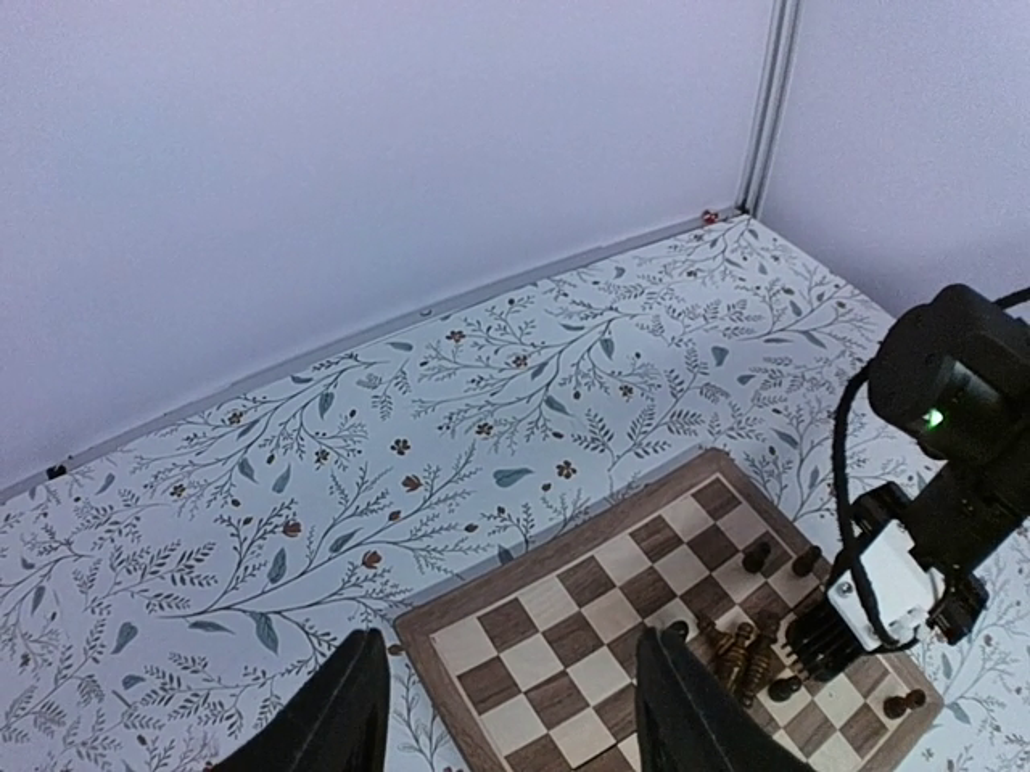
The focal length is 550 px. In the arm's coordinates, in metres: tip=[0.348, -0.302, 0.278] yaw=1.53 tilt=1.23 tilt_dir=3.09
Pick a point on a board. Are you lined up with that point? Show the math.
Board: at (523, 655)
Going straight down, the gripper lands at: (508, 762)
Offset right in the image ≈ 0.009 m
Offset up in the image ≈ 0.070 m
Image right, in the arm's axes = (cos(yaw), sin(yaw)) = (cos(1.53), sin(1.53)) = (0.041, 0.999)
Image up, in the arm's axes = (-sin(yaw), cos(yaw)) = (-0.999, 0.041)
Move = offset right · image right + offset up · image up = 0.009 · (0.041, 0.999) + 0.070 · (-0.999, 0.041) = (-0.070, 0.012) m
Target = tip + move = (0.348, -0.302) + (-0.070, 0.012) = (0.278, -0.290) m
Length of the move = √((-0.070)² + 0.012²) = 0.071 m
Lined up (within 0.02 m)? 0.071 ≥ 0.02, so no
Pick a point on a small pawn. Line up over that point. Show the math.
Small pawn: at (895, 706)
Going straight down, the gripper lands at: (508, 762)
Offset right in the image ≈ 0.257 m
Offset up in the image ≈ -0.004 m
Image right, in the arm's axes = (cos(yaw), sin(yaw)) = (cos(1.53), sin(1.53)) = (0.041, 0.999)
Image up, in the arm's axes = (-sin(yaw), cos(yaw)) = (-0.999, 0.041)
Move = offset right · image right + offset up · image up = 0.257 · (0.041, 0.999) + (-0.004) · (-0.999, 0.041) = (0.015, 0.257) m
Target = tip + move = (0.348, -0.302) + (0.015, 0.257) = (0.363, -0.045) m
Length of the move = √(0.015² + 0.257²) = 0.257 m
Lined up before the move (within 0.02 m)? 0.257 ≥ 0.02, so no
